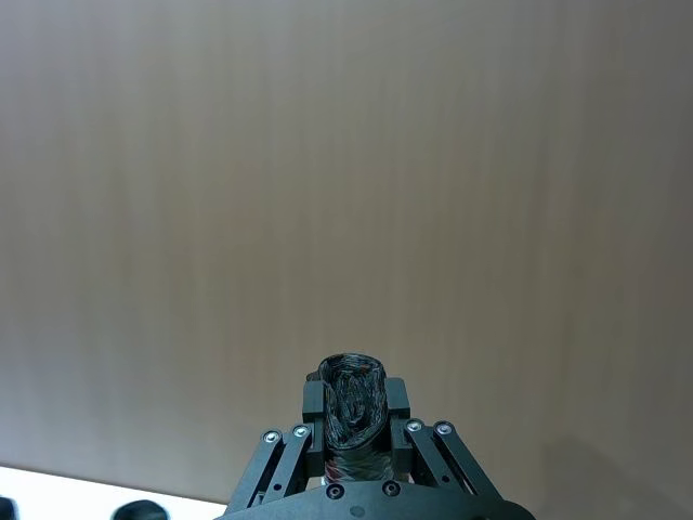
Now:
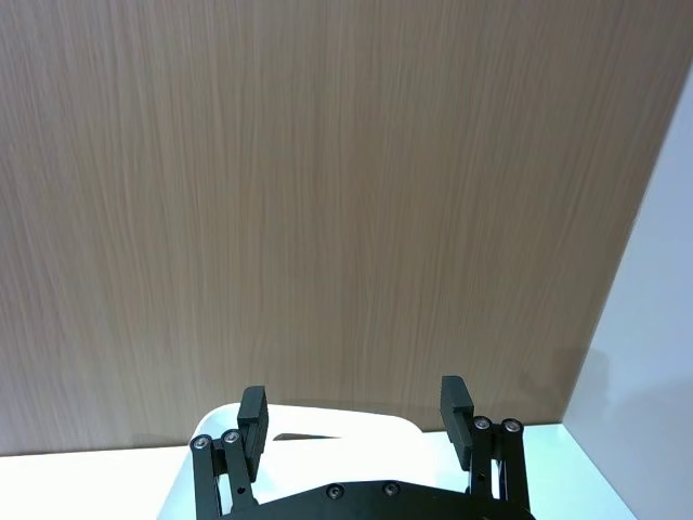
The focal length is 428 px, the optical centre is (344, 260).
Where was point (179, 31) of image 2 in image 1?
[419, 167]
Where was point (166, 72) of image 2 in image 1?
[404, 197]
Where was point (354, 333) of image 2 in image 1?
[553, 442]
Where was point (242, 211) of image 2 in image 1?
[453, 313]
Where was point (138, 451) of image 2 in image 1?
out of view
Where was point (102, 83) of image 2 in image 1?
[354, 207]
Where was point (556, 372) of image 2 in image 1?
out of view
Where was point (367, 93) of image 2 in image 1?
[583, 213]
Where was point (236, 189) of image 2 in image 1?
[451, 293]
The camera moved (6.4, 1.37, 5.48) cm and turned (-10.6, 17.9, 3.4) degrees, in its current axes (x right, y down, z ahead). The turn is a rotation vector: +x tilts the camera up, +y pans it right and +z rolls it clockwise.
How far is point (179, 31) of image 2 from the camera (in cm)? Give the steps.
Same point in image 1: (419, 167)
Lens distortion: small
With the camera's turn undone = (419, 167) rotated by (10.6, -17.9, -3.4) degrees = (276, 79)
Parallax in x = 276 - 179 = 97 px
Pixels from centre = 276 - 344 = -68 px
Depth = (focal length * move right - pixels from centre * move ahead) / parallax = (428 * 6.4 - (-68) * 5.48) / 97 = (2739.2 - (-372.64)) / 97 = 3111.84 / 97 = 32.1 cm
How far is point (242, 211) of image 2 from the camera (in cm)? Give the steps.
Same point in image 1: (453, 313)
Lens distortion: small
With the camera's turn undone = (453, 313) rotated by (10.6, -17.9, -3.4) degrees = (317, 230)
Parallax in x = 317 - 242 = 75 px
Pixels from centre = 317 - 344 = -27 px
Depth = (focal length * move right - pixels from centre * move ahead) / parallax = (428 * 6.4 - (-27) * 5.48) / 75 = (2739.2 - (-147.96)) / 75 = 2887.16 / 75 = 38.5 cm
